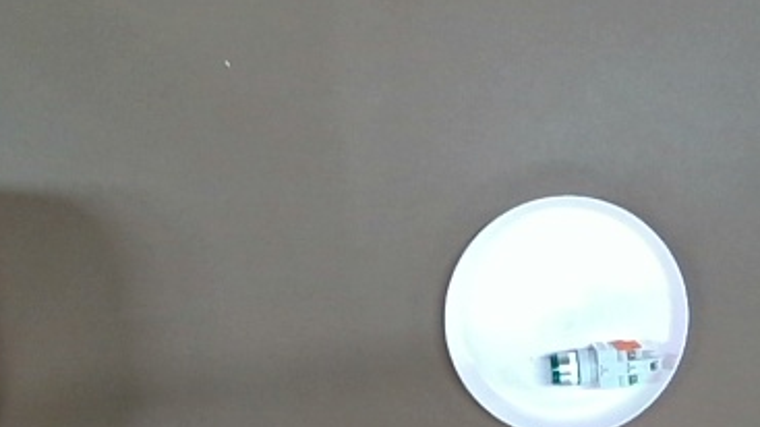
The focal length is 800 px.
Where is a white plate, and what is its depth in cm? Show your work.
Pixel: (568, 270)
Opposite edges: (446, 318), (688, 318)
Span in pixels = 688 - 446 = 242 px
True span: about 18.6 cm
Depth = focal length * true span / span in pixels = 800 * 18.6 / 242 = 61.5 cm
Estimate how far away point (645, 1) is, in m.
0.601
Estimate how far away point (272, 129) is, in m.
0.610
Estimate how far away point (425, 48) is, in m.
0.605
